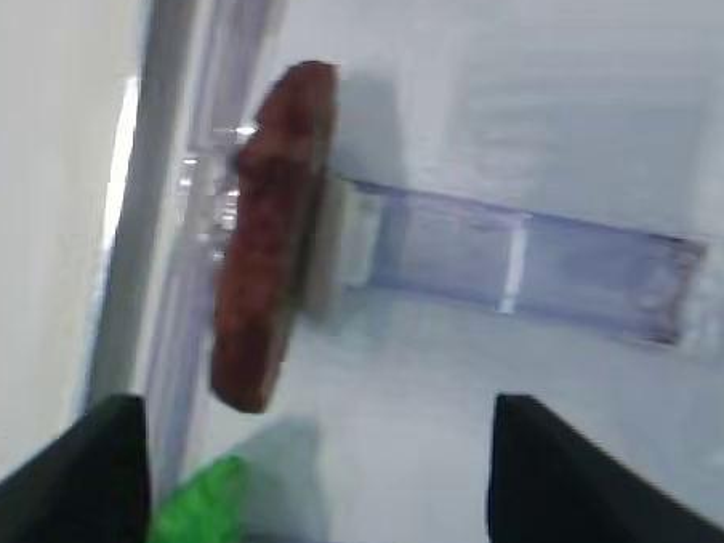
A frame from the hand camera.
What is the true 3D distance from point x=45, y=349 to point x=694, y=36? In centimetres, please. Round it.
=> 23 cm
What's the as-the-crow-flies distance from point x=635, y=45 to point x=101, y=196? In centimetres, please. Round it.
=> 18 cm
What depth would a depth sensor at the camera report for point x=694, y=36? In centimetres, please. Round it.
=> 25 cm
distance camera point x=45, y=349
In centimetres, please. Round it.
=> 26 cm
